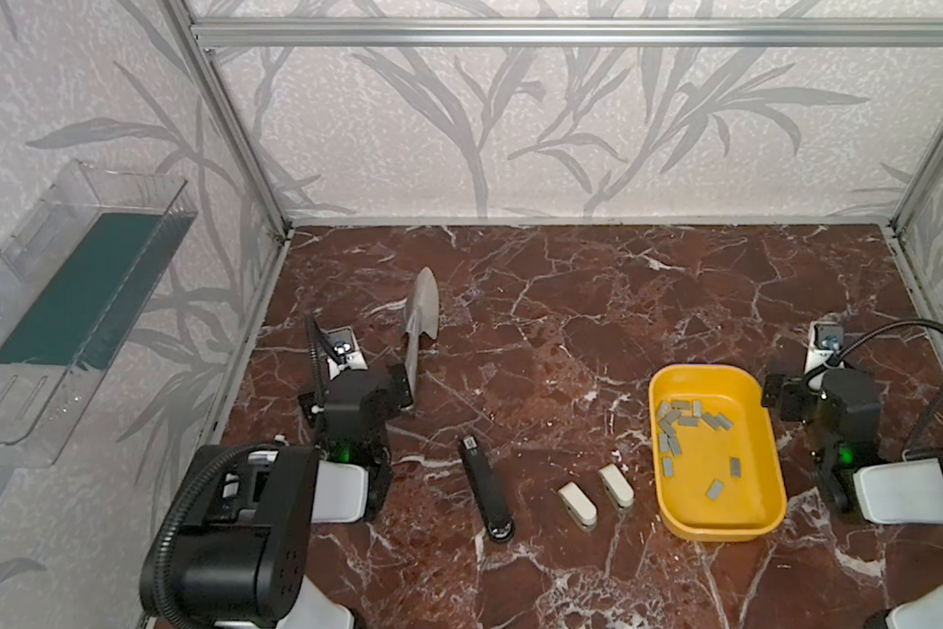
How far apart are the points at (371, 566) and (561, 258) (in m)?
0.58
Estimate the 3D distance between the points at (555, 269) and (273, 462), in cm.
71.2
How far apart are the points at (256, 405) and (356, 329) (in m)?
0.19
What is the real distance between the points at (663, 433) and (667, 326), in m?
0.20
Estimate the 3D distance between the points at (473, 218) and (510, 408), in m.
0.43
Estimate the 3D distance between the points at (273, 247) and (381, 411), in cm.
64.3
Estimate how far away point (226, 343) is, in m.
1.11
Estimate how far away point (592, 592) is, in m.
0.83
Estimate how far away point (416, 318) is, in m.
1.07
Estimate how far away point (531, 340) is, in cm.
107.3
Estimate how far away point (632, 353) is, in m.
1.05
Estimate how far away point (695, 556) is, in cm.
85.9
